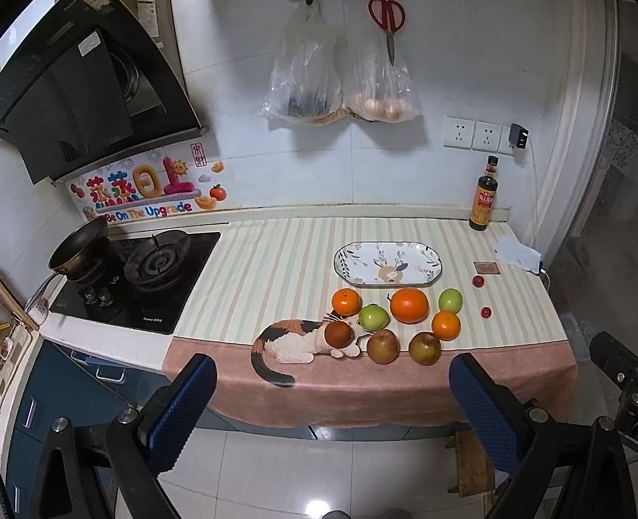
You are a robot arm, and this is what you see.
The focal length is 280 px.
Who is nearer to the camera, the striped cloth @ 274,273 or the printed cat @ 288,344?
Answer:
The nearer one is the printed cat.
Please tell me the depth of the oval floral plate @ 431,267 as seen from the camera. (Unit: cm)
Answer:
Depth: 68.7 cm.
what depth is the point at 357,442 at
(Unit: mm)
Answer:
Looks like 1036 mm.
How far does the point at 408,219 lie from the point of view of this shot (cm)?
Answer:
The camera is 86.9 cm from the point at 408,219.
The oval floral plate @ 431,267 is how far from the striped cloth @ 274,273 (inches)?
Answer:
They're about 16.1 in apart.
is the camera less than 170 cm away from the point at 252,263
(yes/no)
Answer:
yes
